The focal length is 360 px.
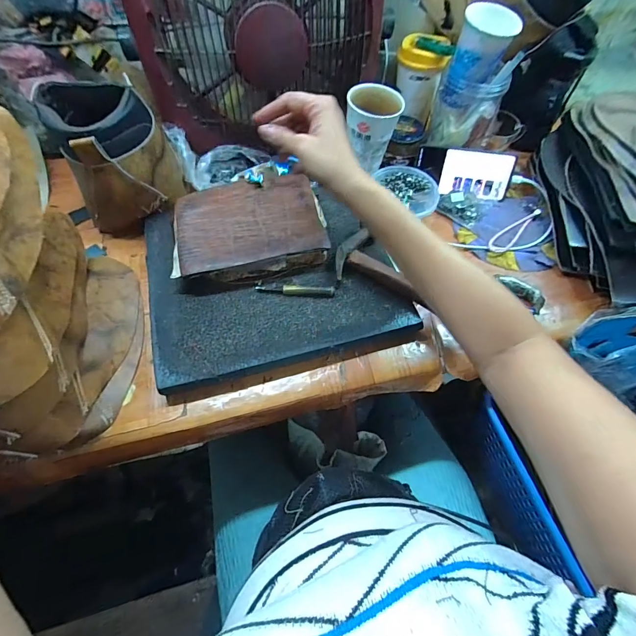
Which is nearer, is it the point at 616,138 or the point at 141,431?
the point at 141,431

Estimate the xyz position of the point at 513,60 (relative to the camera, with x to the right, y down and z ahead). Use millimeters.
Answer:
(292, -385, 533)

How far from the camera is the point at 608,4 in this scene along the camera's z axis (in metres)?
0.852

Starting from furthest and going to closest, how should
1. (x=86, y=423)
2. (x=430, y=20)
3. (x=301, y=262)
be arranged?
(x=430, y=20)
(x=301, y=262)
(x=86, y=423)

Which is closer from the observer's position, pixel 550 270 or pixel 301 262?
pixel 301 262

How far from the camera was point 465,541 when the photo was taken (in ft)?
0.918

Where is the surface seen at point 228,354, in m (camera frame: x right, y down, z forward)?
(-0.110, 0.044, 0.439)

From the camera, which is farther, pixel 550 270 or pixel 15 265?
pixel 550 270

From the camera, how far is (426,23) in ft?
2.015

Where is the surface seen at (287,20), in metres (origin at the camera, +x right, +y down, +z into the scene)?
(-0.039, -0.383, 0.459)

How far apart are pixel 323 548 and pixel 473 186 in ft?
1.932

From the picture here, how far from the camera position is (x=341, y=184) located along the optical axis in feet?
1.167

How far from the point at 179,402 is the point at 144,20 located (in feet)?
1.636

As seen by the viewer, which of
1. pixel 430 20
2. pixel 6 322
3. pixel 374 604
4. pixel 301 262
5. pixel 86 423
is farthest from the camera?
pixel 430 20

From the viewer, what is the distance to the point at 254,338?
449 mm

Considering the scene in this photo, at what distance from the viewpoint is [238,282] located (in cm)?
49.1

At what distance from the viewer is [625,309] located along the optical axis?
1.589ft

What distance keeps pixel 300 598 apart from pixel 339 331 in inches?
10.80

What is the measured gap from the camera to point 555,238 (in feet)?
1.854

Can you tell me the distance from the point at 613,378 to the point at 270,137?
532mm

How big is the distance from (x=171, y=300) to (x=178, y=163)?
0.237 metres

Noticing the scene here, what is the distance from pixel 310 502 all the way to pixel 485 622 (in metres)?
0.271

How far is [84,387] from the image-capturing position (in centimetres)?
40.7
